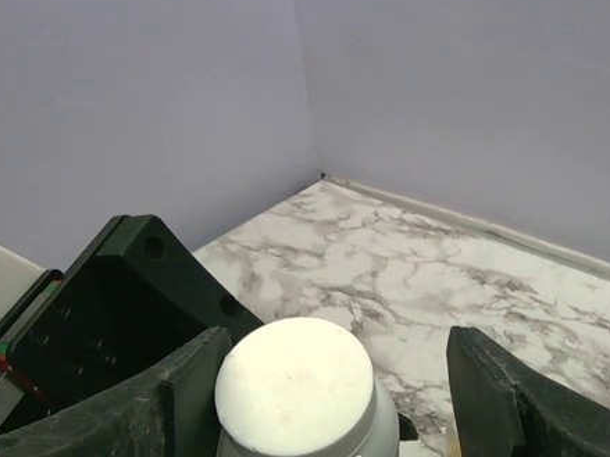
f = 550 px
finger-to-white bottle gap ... 29 millimeters
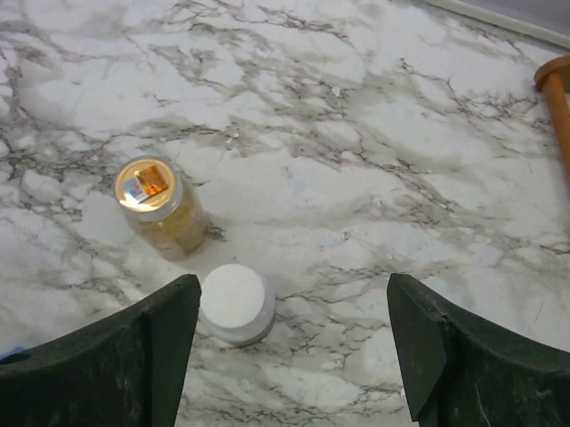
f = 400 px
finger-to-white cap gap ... 93 millimeters
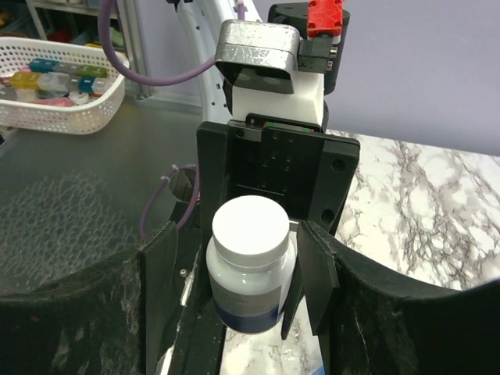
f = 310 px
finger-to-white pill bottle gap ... 14 millimeters
